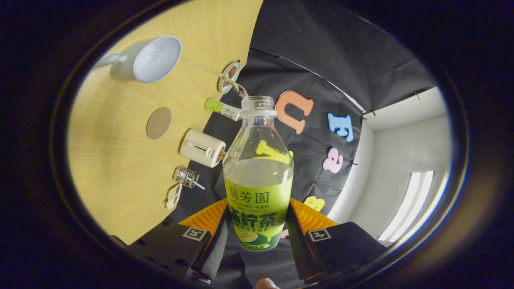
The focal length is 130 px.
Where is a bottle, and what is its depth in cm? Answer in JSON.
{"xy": [258, 161], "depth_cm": 9.6}
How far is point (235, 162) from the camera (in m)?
0.099
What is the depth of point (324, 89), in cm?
94.1
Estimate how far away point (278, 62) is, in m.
0.798
